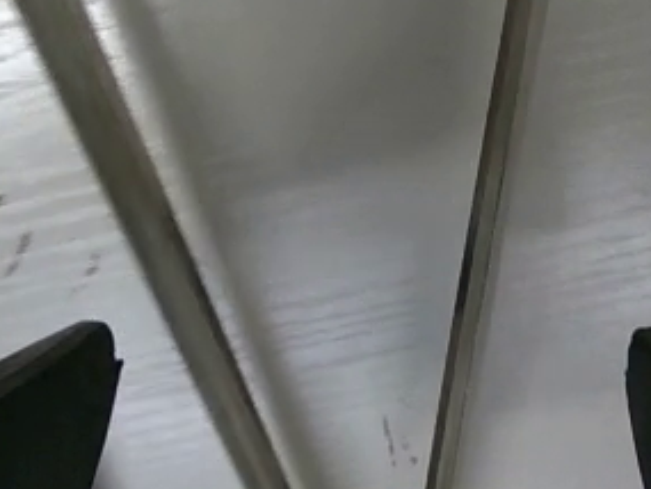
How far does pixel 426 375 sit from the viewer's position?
0.608 feet

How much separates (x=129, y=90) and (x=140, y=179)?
0.67 inches

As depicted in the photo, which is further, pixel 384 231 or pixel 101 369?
pixel 384 231

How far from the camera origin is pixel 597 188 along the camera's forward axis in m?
0.166

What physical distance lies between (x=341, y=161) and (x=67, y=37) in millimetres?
53

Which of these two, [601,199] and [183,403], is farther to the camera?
[183,403]

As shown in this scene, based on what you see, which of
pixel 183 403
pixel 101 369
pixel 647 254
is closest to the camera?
pixel 101 369

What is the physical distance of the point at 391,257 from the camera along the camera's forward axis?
0.574ft

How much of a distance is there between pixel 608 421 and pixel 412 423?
4.2 centimetres

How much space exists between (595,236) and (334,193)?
0.051 metres

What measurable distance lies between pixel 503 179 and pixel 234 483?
9.0 centimetres

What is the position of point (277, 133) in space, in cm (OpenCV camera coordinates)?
(-0.9, -2.0, 16.6)

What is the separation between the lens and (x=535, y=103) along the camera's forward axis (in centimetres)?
16.1

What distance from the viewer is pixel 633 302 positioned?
17.6 cm

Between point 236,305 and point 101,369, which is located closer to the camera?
point 101,369

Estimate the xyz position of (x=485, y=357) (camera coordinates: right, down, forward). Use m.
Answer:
(0.033, 0.023, 0.183)

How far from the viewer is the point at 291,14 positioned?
0.516 feet

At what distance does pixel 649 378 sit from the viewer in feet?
0.437

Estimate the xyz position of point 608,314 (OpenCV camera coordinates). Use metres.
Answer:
(0.057, 0.014, 0.177)

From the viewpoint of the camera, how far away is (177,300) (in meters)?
0.182

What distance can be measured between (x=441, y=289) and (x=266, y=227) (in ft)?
0.120

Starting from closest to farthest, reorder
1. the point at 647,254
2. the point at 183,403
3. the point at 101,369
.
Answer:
the point at 101,369 < the point at 647,254 < the point at 183,403

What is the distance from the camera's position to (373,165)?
0.168 m
